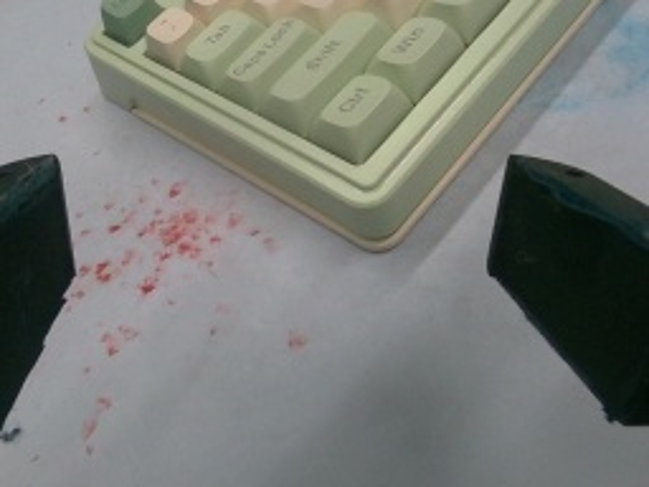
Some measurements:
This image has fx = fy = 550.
Query: Estimate how far pixel (x=429, y=343) lies from pixel (x=148, y=145) in the physical scene.
Result: 5.0 inches
Query: Estimate how far pixel (x=39, y=140) lies from pixel (x=3, y=475) in the physical scene.
Result: 5.4 inches
Query: Estimate how far pixel (x=188, y=353) lies from pixel (x=280, y=465) in the physical scene.
Result: 1.6 inches
Query: Pixel (x=429, y=343) — depth?
Result: 5.3 inches
Query: Tell me how far into the scene pixel (x=280, y=465) sits, measured from the camera.
Result: 5.0 inches
Query: Who's closer to the camera, pixel (x=188, y=353) or pixel (x=163, y=72)?
Result: pixel (x=188, y=353)
